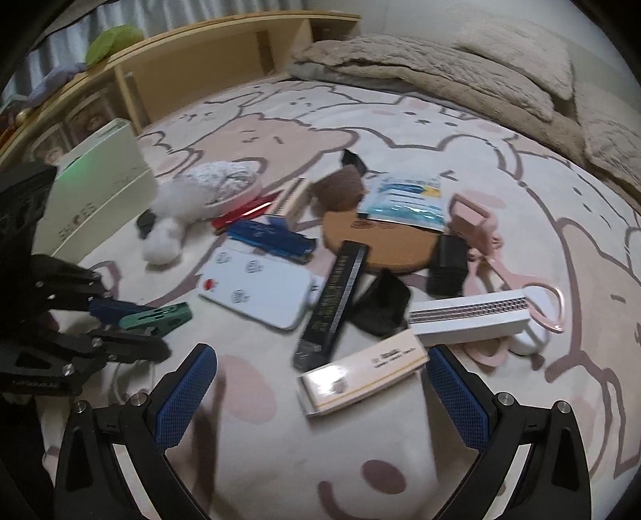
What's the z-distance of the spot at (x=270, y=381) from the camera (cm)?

12.1 cm.

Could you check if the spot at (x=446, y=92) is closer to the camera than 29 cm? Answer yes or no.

No.

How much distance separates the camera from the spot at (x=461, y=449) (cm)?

8.5 cm.

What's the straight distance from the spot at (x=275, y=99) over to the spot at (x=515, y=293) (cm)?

65.8 cm.

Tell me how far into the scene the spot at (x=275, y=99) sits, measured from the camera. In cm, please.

51.1 cm.

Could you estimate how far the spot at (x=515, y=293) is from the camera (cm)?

9.8 cm.

